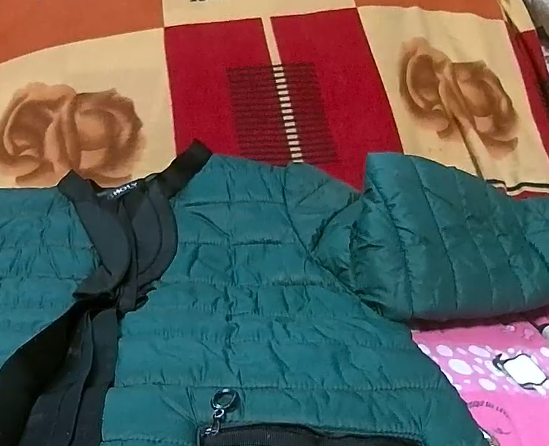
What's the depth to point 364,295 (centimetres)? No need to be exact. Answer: 36 cm
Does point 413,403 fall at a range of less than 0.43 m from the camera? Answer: yes
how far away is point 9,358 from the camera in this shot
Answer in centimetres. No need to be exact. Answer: 20 cm
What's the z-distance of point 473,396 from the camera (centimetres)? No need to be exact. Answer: 27 cm
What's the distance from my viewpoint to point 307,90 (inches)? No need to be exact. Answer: 22 in
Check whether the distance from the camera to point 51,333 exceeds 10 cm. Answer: yes
